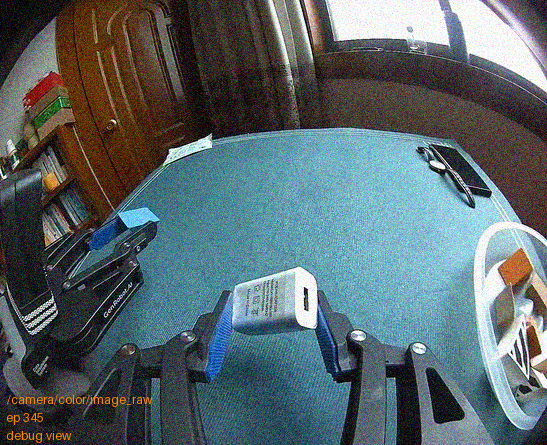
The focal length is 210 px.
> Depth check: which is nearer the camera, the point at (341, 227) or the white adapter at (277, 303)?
white adapter at (277, 303)
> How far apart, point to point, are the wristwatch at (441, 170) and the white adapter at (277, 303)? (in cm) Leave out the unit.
34.6
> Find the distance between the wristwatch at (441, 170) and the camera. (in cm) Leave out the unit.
25.1
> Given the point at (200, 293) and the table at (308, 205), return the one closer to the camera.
point at (200, 293)
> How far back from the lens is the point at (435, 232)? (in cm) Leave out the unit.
18.3
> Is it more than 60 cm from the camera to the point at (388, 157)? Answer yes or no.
no
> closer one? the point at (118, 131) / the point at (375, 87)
point at (375, 87)
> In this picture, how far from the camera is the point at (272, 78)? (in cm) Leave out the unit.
69.3
